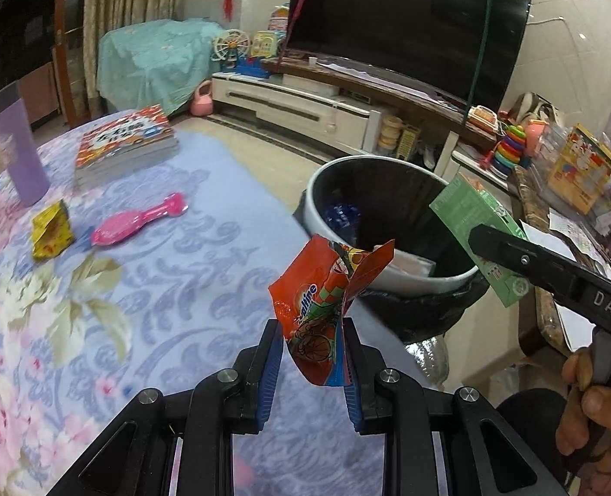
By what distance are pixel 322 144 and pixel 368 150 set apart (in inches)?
10.55

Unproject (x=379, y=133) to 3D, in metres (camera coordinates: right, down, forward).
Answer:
(0.347, -0.540, 1.145)

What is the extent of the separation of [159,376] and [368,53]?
4.787 feet

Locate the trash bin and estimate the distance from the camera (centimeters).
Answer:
(389, 229), 36.3 centimeters

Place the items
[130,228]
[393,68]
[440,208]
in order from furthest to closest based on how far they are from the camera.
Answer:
[393,68] > [130,228] > [440,208]

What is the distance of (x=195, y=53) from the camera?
4.341 feet

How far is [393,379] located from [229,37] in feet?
6.510

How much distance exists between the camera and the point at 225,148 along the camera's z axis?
0.350 metres

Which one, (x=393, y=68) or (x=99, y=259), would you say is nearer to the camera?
(x=99, y=259)

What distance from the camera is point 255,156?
4.281ft

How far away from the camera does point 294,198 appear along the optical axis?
110.1cm

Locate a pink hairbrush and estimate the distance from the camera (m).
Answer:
(138,225), 0.219 m

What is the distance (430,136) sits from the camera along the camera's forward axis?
1177mm

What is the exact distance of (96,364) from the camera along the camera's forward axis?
0.136m

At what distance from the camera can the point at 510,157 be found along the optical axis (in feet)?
2.568

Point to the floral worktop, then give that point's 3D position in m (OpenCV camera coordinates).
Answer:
[103, 299], at (-0.166, 0.040, 0.170)

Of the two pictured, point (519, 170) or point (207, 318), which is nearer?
point (207, 318)

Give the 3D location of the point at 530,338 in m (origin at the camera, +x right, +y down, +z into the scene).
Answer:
(0.327, 0.127, 0.269)

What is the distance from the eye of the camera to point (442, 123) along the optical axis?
924 millimetres

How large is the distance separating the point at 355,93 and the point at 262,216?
1.228 meters

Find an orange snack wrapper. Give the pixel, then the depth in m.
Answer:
(320,316), 0.102 m
